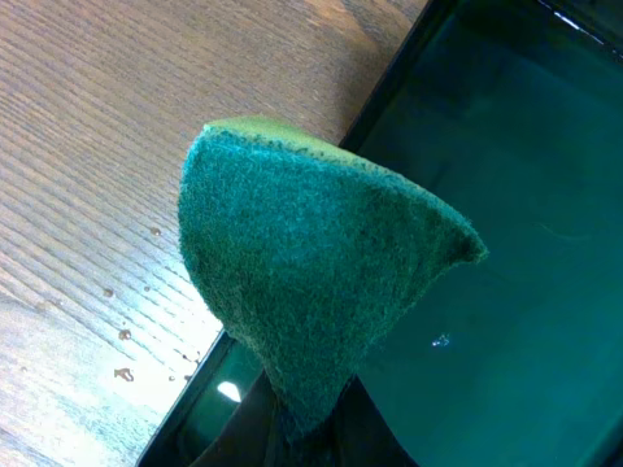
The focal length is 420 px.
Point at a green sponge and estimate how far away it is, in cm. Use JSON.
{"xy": [319, 241], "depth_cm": 7.3}
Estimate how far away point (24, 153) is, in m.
0.195
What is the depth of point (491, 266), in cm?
19.1
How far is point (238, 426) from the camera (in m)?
0.064
